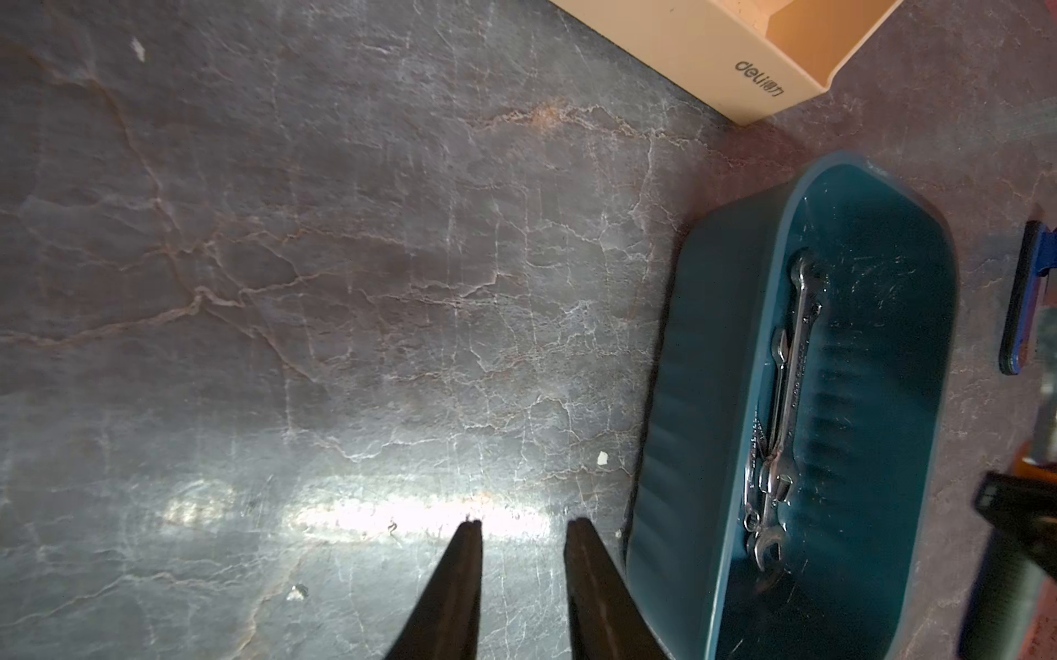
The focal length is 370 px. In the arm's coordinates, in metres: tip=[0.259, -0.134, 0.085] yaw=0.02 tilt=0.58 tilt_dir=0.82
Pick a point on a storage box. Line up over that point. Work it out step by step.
Storage box: pixel (754, 56)
Where the gripper would land: (454, 439)
Gap right in the picture ≈ 0.128 m
Gap up in the picture ≈ 0.159 m
Picture right, in the arm's axes = (cos(yaw), sin(yaw)) = (cos(0.02), sin(0.02)) = (1.000, 0.020)
Picture up, in the arm's axes = (-sin(yaw), cos(yaw)) = (-0.020, 1.000)
Move = gap right × picture right + gap up × picture up = 0.128 × (1.000, 0.020) + 0.159 × (-0.020, 1.000) = (0.125, 0.162) m
New position = tip + move = (0.259, -0.134) + (0.125, 0.162) = (0.384, 0.028) m
Distance to move = √(0.125² + 0.162²) = 0.205 m
Lined up before the move (within 0.02 m)? 0.205 ≥ 0.02, so no
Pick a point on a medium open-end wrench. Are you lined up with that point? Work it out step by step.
Medium open-end wrench: pixel (809, 282)
Where the gripper would land: (454, 439)
Gap right in the picture ≈ 0.231 m
Gap up in the picture ≈ 0.067 m
Picture right, in the arm's axes = (cos(yaw), sin(yaw)) = (cos(0.02), sin(0.02)) = (1.000, 0.020)
Picture up, in the arm's axes = (-sin(yaw), cos(yaw)) = (-0.020, 1.000)
Move = gap right × picture right + gap up × picture up = 0.231 × (1.000, 0.020) + 0.067 × (-0.020, 1.000) = (0.230, 0.072) m
New position = tip + move = (0.259, -0.134) + (0.230, 0.072) = (0.489, -0.062) m
Distance to move = √(0.230² + 0.072²) = 0.241 m
Lined up (within 0.02 m)? 0.241 ≥ 0.02, so no
